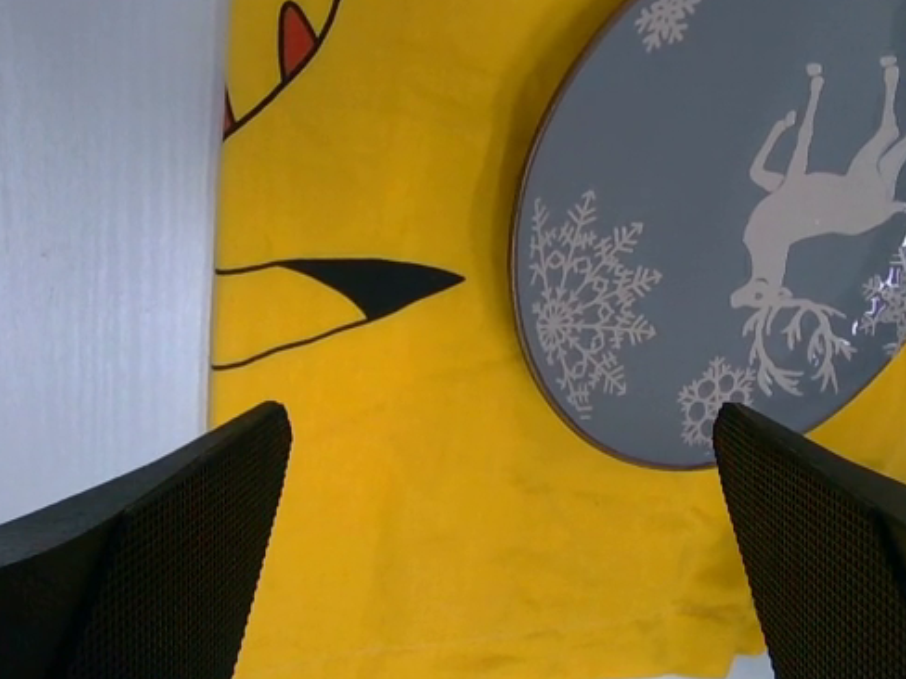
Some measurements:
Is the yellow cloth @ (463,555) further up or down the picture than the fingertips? down
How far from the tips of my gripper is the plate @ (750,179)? approx. 0.177 m
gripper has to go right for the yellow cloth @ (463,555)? no
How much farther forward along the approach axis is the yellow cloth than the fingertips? approx. 0.044 m
